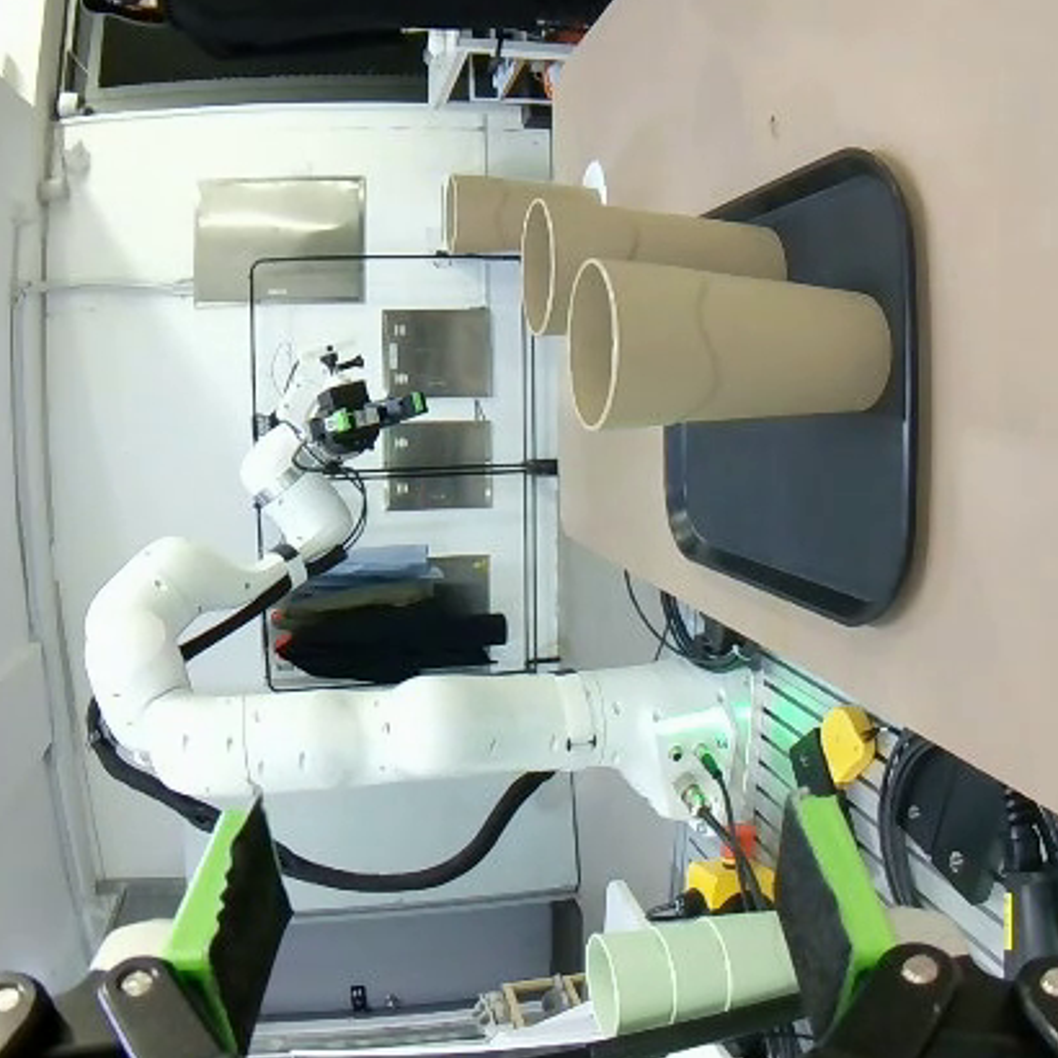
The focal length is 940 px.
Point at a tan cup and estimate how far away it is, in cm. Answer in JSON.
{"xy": [672, 344], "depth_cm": 42.4}
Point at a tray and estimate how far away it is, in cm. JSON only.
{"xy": [793, 504], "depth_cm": 57.7}
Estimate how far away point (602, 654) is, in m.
3.762
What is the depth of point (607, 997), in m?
0.671
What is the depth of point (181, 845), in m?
4.369
